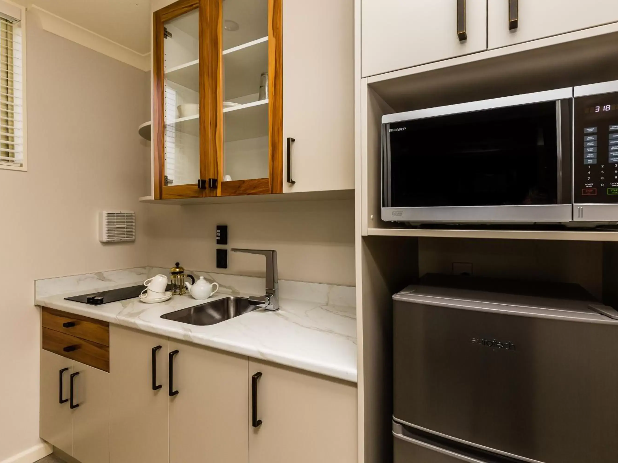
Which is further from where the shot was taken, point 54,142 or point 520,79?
point 54,142

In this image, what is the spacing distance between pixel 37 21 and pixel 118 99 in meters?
0.51

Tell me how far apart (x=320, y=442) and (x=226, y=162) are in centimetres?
119

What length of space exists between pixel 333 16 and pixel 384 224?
0.82m

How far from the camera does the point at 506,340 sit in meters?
0.75

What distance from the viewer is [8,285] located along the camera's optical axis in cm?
176

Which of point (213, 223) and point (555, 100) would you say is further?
point (213, 223)

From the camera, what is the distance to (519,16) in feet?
2.34

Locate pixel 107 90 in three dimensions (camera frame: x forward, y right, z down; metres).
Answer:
(2.15, -1.30, -0.91)

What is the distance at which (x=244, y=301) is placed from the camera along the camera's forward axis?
1.86m

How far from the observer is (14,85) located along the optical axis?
1799 millimetres

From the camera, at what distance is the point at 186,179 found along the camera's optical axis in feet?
5.50

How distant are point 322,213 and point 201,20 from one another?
107 cm

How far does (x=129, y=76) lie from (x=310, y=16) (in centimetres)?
162

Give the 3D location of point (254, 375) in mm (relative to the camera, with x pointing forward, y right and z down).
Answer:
(1081, -179, 478)

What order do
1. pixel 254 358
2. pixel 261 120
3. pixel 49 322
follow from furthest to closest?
pixel 49 322 > pixel 261 120 > pixel 254 358

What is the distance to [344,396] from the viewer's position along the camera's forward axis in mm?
940

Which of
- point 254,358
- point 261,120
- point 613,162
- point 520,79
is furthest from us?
point 261,120

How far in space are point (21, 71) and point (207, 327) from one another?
1749 millimetres

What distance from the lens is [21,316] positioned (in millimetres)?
1812

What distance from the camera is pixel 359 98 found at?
0.92 metres

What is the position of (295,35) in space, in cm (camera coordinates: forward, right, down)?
(129, -5, -78)

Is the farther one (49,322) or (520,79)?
(49,322)
